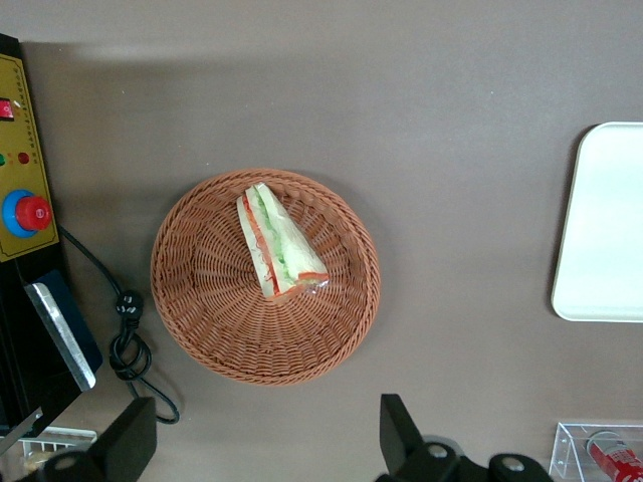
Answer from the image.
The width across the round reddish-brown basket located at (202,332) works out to two hundred ninety-one millimetres.
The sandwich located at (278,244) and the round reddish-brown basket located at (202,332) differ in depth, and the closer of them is the sandwich.
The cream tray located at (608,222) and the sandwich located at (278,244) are four hundred thirty millimetres apart.
